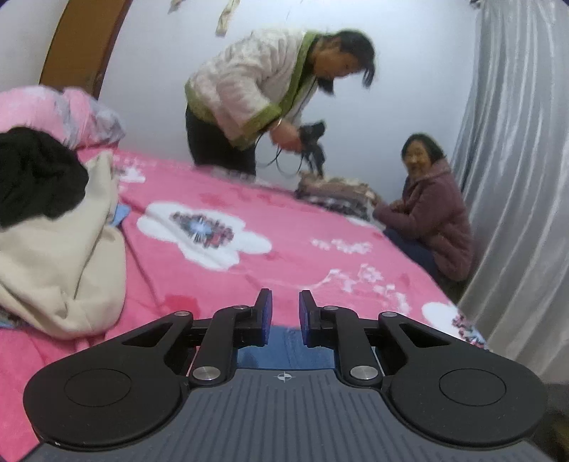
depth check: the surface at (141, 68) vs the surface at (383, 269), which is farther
The surface at (141, 68).
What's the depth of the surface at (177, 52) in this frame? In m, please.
1.38 metres.
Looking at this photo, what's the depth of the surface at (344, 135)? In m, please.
1.60 metres.
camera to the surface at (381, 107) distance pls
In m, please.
1.53 metres.
